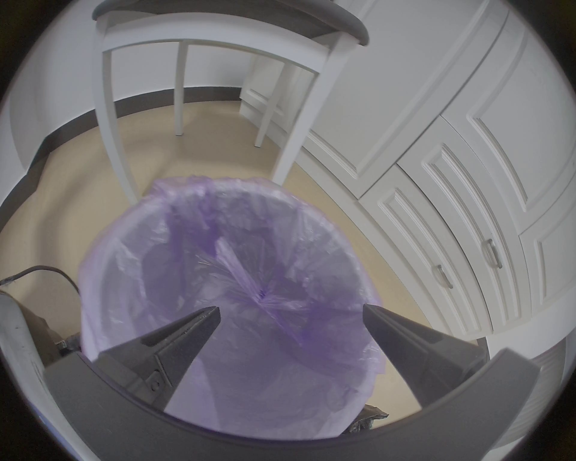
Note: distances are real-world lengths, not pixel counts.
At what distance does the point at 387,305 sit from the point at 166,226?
596mm

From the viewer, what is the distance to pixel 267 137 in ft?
2.182

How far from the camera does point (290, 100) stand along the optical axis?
1.600 feet

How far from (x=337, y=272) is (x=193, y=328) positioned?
126 mm

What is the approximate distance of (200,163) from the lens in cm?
43.9

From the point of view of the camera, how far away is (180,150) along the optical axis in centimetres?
43.5

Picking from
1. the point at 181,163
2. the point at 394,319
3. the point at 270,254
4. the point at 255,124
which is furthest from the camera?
the point at 255,124

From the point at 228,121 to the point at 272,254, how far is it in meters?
0.775

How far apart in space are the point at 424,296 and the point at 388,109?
0.645 metres

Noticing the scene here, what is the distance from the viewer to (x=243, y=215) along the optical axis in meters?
0.149

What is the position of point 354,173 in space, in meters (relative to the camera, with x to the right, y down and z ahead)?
(0.222, -0.193, 0.473)

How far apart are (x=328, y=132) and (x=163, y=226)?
54.5 cm

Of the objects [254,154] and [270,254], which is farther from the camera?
[254,154]

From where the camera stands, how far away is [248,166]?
51.3cm

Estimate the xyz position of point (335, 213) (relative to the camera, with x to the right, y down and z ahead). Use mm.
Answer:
(174, -64, 555)

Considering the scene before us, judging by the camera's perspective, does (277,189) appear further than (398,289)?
No

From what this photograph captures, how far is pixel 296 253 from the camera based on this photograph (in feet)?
0.535

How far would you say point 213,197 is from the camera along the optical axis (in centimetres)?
12.6

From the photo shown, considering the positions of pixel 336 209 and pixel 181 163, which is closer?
pixel 181 163

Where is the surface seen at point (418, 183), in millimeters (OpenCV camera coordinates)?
(364, -133, 341)

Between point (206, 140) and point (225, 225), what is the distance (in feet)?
1.836

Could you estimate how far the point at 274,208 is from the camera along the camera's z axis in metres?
0.149

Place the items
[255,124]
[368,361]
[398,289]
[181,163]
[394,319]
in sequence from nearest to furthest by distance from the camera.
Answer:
[394,319] → [368,361] → [181,163] → [398,289] → [255,124]
